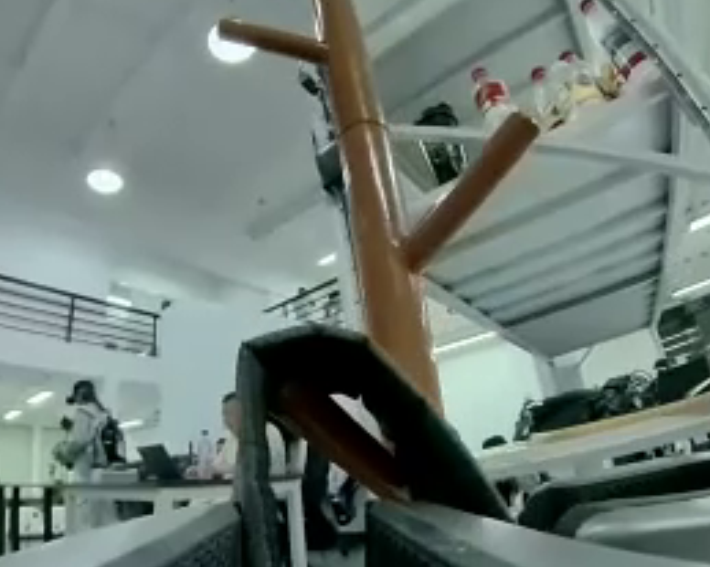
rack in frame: True.
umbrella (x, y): No umbrella in view.
